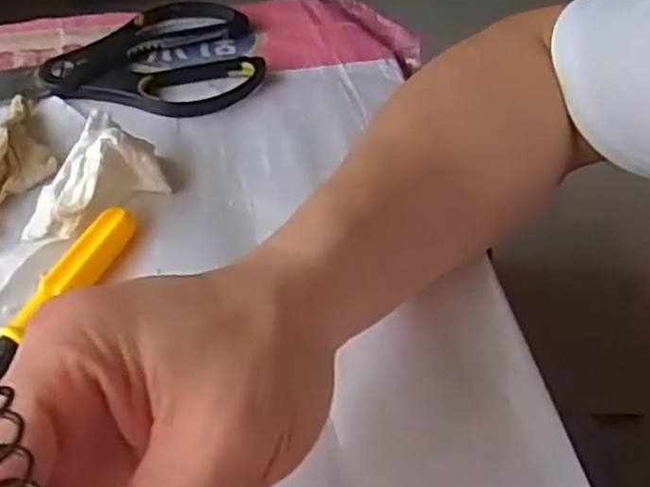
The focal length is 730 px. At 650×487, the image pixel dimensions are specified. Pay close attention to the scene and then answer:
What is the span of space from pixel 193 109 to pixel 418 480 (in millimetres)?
230

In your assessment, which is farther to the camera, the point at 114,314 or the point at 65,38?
the point at 65,38

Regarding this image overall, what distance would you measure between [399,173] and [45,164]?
20.1 centimetres

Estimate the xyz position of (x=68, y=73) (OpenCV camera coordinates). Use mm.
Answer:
(-155, -103, 422)

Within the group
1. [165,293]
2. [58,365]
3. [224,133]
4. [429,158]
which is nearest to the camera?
[58,365]

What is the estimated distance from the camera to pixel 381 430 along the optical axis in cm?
31.3

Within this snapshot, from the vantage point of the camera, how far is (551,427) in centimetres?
32.0

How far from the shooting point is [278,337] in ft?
0.69

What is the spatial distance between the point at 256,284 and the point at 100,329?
49 mm

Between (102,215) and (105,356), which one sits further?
(102,215)

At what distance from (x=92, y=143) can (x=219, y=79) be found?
4.35 inches

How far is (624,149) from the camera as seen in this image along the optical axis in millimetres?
332

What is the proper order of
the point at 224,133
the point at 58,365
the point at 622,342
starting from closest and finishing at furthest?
the point at 58,365, the point at 224,133, the point at 622,342

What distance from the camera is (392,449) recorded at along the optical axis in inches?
12.25

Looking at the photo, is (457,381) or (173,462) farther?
(457,381)

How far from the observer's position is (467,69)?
0.35 metres

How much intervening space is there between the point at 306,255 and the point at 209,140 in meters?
0.19

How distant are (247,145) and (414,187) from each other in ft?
0.47

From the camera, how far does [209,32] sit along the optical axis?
0.46m

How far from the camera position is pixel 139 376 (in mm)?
193

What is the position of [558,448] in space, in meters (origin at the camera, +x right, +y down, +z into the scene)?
(0.090, 0.078, 0.316)

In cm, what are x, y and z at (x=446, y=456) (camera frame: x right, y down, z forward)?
(4.6, 8.0, 31.2)

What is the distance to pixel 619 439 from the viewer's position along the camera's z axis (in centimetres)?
59.5
